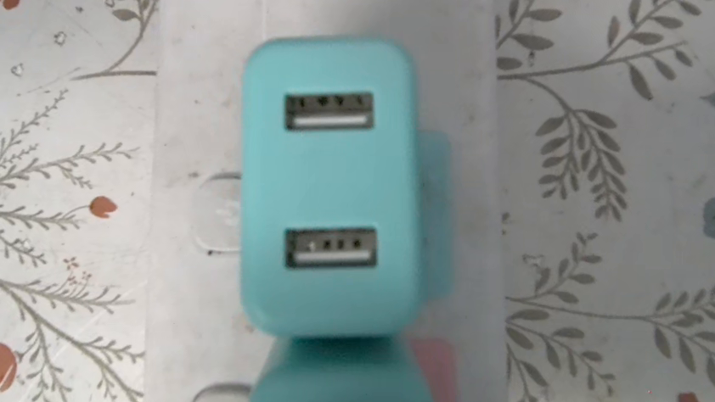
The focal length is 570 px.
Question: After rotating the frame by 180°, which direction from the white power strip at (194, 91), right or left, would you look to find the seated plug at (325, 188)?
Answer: left

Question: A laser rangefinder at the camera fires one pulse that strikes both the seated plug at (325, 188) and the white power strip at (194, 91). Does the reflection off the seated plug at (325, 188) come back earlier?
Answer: yes

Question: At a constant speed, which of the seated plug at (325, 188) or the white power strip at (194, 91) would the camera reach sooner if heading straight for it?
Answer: the seated plug

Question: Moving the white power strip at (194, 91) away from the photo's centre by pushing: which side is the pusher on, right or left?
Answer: right

